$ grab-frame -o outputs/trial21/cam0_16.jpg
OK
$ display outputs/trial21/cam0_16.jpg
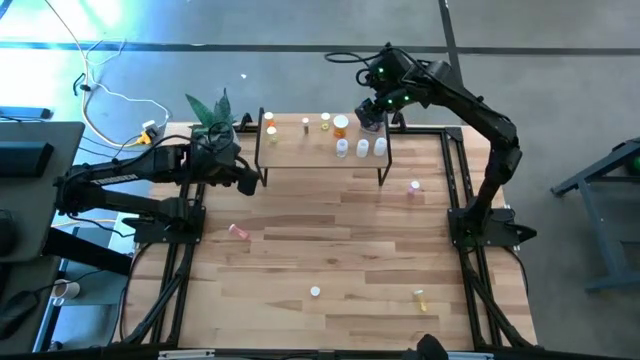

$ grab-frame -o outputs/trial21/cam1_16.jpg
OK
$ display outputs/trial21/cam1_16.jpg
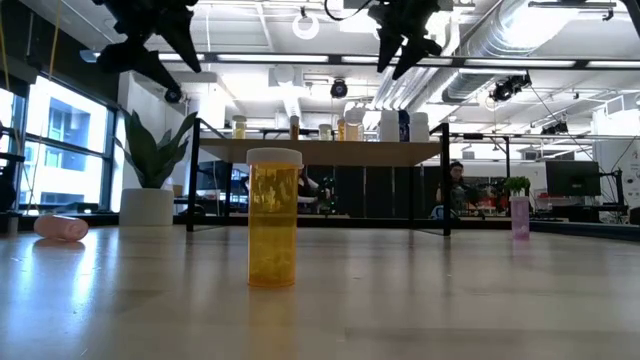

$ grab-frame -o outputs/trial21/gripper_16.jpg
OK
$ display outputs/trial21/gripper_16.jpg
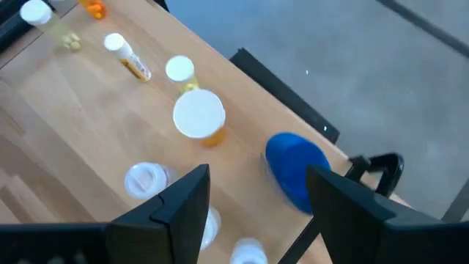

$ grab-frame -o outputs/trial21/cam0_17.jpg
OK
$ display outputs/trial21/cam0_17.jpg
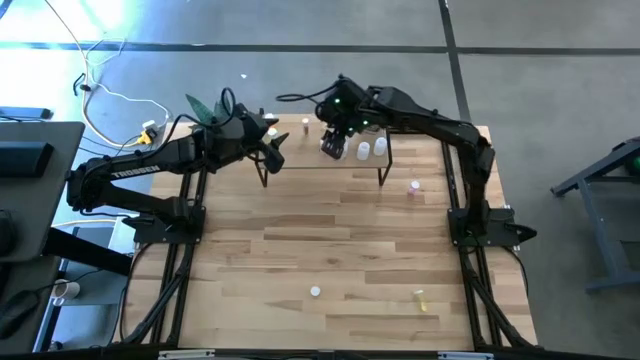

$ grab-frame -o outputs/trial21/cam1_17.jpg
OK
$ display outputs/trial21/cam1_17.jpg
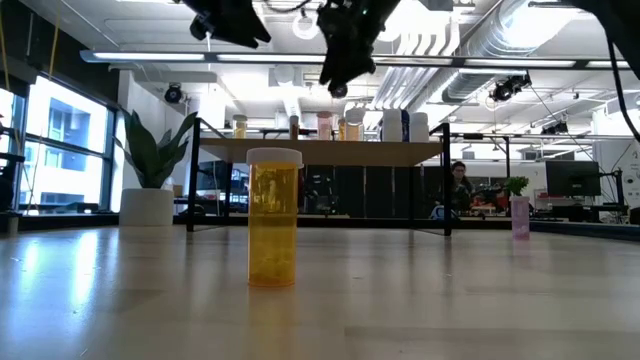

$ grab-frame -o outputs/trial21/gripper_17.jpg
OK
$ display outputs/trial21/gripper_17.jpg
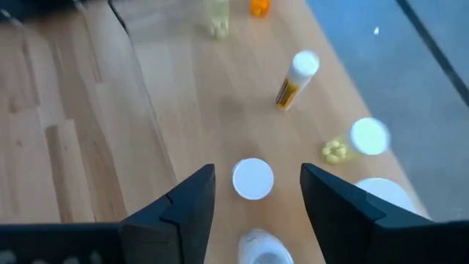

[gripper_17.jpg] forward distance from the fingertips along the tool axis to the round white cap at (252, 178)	36mm.
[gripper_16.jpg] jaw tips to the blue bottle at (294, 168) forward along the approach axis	57mm.
